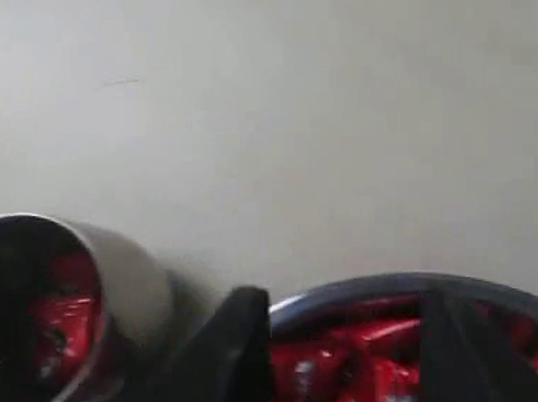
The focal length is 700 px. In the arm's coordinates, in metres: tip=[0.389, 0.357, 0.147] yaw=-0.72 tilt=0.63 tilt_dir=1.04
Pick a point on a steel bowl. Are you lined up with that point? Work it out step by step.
Steel bowl: at (359, 299)
Where the gripper would land if lowered straight down: (390, 337)
Offset right in the picture ≈ -0.010 m
Offset up in the picture ≈ 0.013 m
Picture right, in the arm's axes = (cos(yaw), sin(yaw)) = (cos(-0.72), sin(-0.72)) = (0.752, -0.659)
Picture up, in the arm's axes = (-sin(yaw), cos(yaw)) = (0.659, 0.752)
Move = offset right · picture right + offset up · picture up = -0.010 · (0.752, -0.659) + 0.013 · (0.659, 0.752) = (0.001, 0.016) m
Goal = tip + move = (0.389, 0.357) + (0.001, 0.016) = (0.390, 0.373) m
Distance to move = √(0.001² + 0.016²) = 0.016 m
Lined up (within 0.02 m)? 0.016 < 0.02, so yes
